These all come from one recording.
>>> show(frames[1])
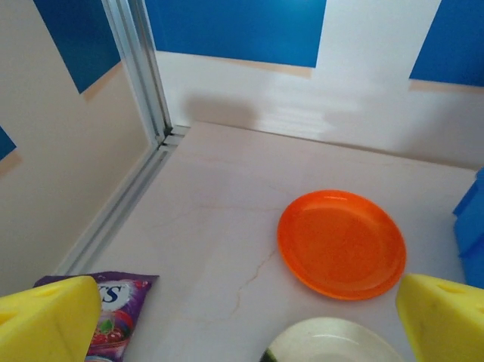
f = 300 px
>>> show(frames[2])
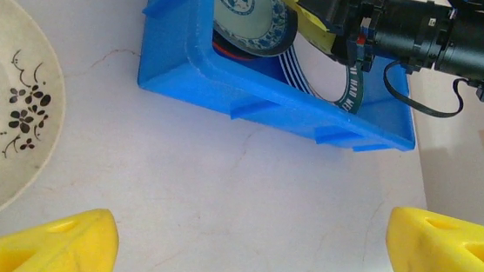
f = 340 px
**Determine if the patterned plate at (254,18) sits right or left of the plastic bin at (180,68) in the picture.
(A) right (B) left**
A

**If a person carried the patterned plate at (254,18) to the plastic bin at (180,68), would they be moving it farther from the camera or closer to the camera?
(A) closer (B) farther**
A

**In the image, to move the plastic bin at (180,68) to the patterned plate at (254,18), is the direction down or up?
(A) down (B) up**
B

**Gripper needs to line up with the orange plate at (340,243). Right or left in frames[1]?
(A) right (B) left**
A

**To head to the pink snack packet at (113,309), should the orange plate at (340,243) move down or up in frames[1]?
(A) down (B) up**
A

